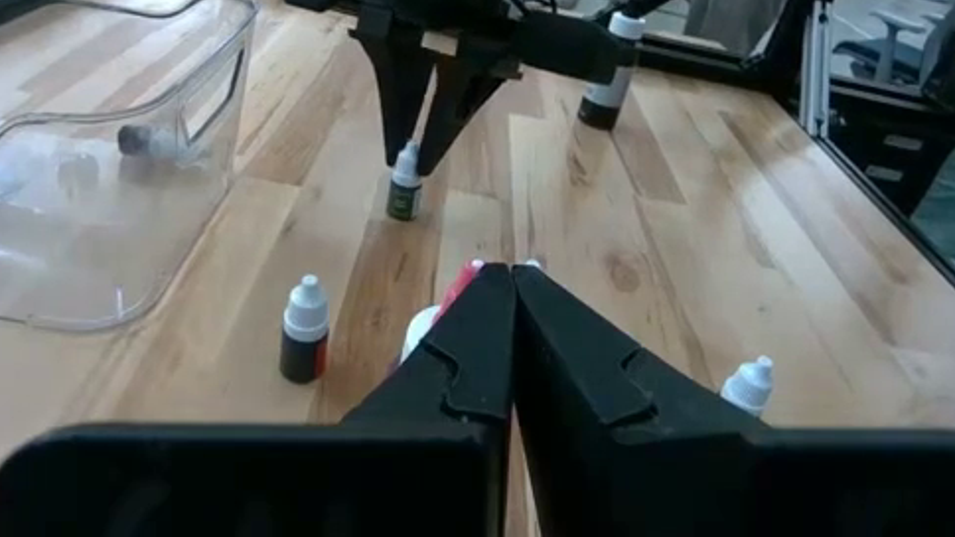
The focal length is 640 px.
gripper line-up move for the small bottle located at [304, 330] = left 7.2 cm; down 8.3 cm
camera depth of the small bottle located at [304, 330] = 25.1 cm
